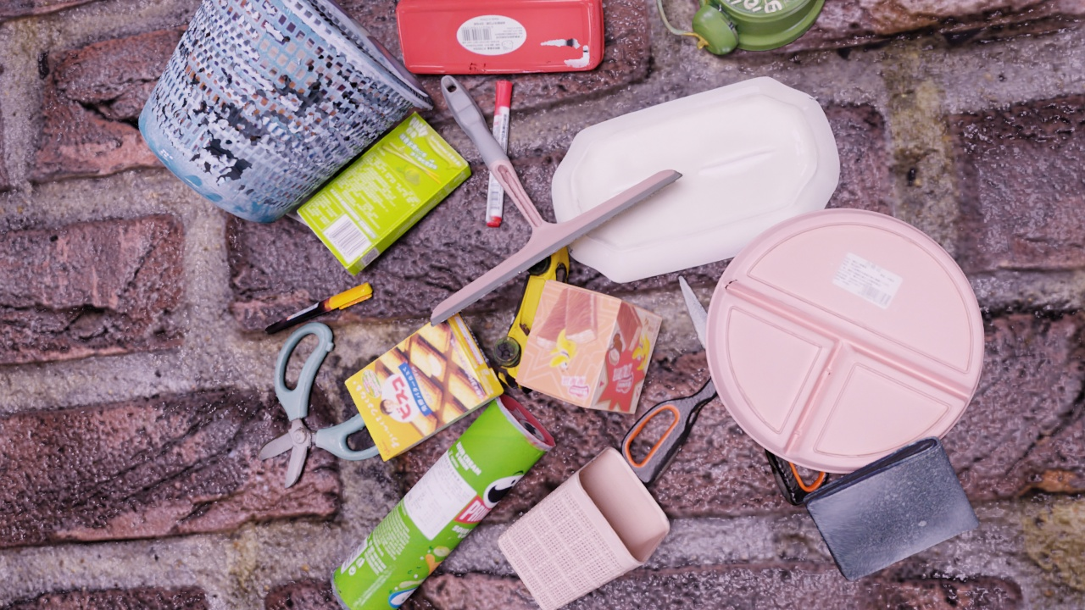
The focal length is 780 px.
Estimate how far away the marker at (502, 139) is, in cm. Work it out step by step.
Edges: (504, 80), (493, 227)
Actual size parallel to the image plane ~ 14.6 cm
Size in pixels = sqrt((504 - 493)**2 + (227 - 80)**2) = 147 px
Distance = focal length * actual size / size in pixels = 780 * 14.6 / 147 = 77.5 cm
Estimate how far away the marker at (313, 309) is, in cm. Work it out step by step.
Edges: (265, 332), (372, 288)
Actual size parallel to the image plane ~ 11.8 cm
Size in pixels = sqrt((372 - 265)**2 + (332 - 288)**2) = 116 px
Distance = focal length * actual size / size in pixels = 780 * 11.8 / 116 = 79.3 cm
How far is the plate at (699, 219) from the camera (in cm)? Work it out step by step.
Edges: (556, 219), (835, 139)
Actual size parallel to the image plane ~ 26.7 cm
Size in pixels = sqrt((835 - 556)**2 + (219 - 139)**2) = 290 px
Distance = focal length * actual size / size in pixels = 780 * 26.7 / 290 = 71.8 cm
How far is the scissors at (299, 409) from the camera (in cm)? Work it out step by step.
Edges: (304, 325), (357, 460)
Actual size parallel to the image plane ~ 14.7 cm
Size in pixels = sqrt((357 - 304)**2 + (460 - 325)**2) = 145 px
Distance = focal length * actual size / size in pixels = 780 * 14.7 / 145 = 79.1 cm
